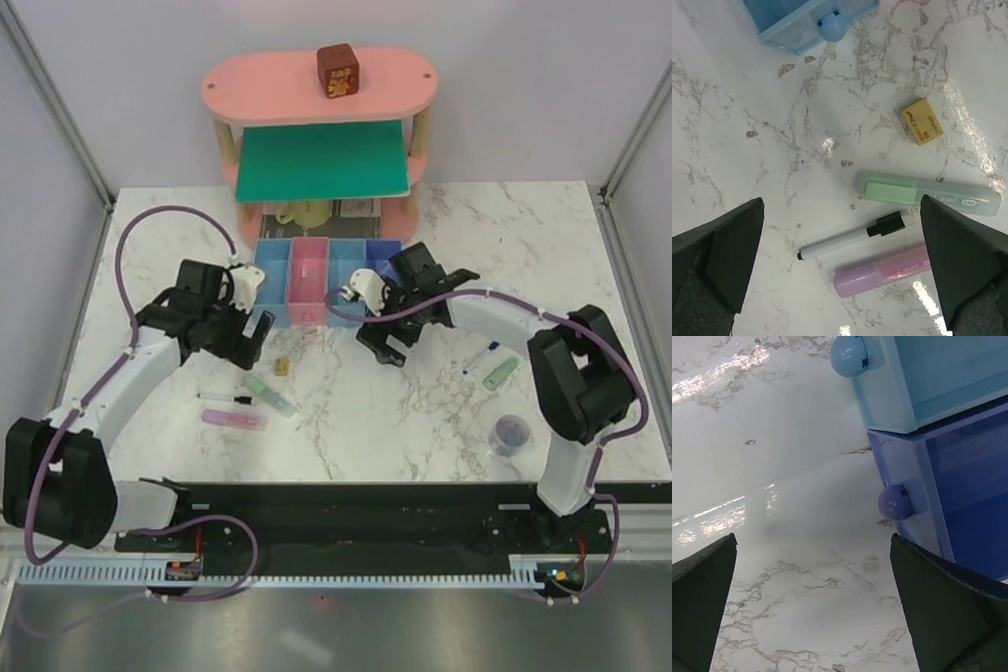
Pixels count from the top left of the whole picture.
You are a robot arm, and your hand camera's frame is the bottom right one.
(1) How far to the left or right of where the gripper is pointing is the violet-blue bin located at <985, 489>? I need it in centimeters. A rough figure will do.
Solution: Right 11 cm
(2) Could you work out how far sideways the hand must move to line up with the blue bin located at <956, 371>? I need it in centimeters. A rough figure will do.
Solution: Right 8 cm
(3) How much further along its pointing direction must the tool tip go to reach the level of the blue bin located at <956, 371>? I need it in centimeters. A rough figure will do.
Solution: About 8 cm
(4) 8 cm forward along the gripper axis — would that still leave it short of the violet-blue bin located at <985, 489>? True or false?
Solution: False
